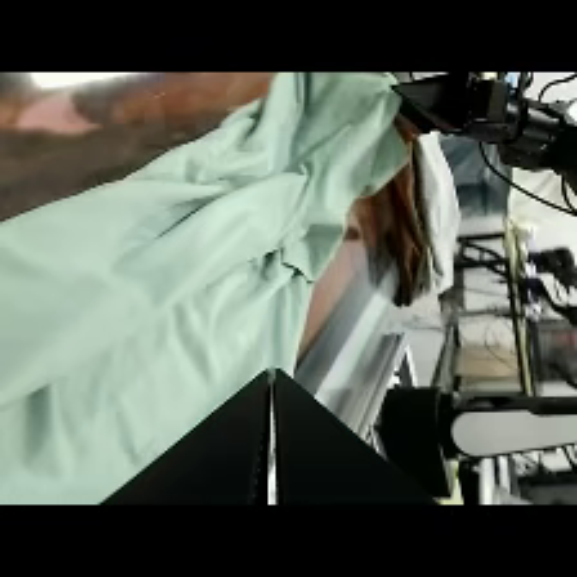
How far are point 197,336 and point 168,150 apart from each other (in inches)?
5.35

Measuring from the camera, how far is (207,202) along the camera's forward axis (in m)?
0.466

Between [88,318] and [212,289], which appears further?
[212,289]

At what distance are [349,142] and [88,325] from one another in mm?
408

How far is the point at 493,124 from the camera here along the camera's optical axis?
0.646 m

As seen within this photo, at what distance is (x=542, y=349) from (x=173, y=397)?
3.065m

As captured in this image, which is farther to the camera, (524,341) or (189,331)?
(524,341)

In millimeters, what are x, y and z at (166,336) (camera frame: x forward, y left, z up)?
(412, 68, -25)

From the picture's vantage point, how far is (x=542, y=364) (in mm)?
3154

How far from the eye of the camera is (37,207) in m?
0.334

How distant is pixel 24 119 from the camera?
33.0 centimetres

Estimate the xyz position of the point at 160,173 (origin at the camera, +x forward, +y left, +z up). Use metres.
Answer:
(0.426, 0.074, 0.086)

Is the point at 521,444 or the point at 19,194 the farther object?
the point at 521,444

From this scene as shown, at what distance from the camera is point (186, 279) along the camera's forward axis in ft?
1.421

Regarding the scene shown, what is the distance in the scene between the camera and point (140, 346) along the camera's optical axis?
15.17 inches

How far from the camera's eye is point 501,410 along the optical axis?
0.706 m

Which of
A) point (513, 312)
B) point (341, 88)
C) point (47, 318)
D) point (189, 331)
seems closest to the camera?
point (47, 318)

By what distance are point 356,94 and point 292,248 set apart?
196mm

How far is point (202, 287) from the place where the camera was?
0.454 m

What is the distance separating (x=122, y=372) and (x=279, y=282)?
0.747 ft

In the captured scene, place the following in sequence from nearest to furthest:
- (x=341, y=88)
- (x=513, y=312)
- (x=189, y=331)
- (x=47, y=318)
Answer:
(x=47, y=318)
(x=189, y=331)
(x=341, y=88)
(x=513, y=312)

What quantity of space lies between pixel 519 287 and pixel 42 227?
2750 millimetres

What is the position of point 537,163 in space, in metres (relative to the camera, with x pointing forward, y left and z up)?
(0.685, -0.297, 0.149)
